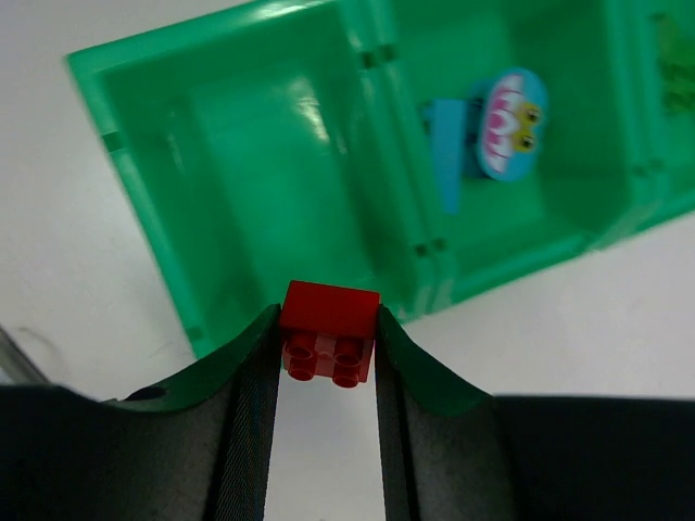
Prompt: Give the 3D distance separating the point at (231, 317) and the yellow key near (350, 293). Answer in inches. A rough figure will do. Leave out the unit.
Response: Can't see any yellow key.

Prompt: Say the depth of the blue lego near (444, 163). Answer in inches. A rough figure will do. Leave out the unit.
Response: 9

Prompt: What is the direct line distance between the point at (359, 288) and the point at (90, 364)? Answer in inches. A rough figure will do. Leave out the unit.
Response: 7

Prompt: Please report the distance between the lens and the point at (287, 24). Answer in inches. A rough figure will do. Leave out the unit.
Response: 7

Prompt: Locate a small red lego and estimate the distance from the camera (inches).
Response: (329, 332), 5 inches

